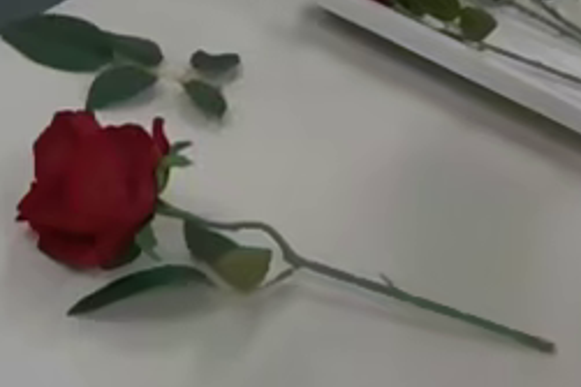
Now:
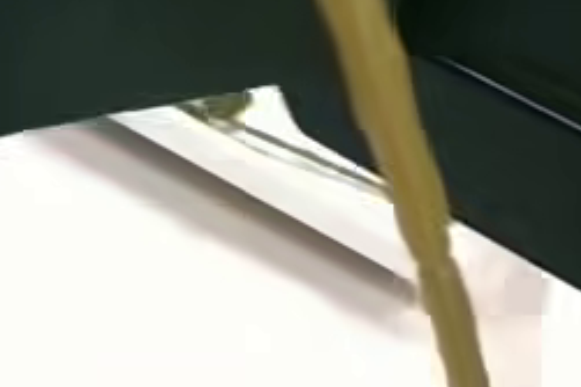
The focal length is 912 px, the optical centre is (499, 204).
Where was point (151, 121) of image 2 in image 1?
[426, 44]
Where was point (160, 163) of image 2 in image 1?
[433, 74]
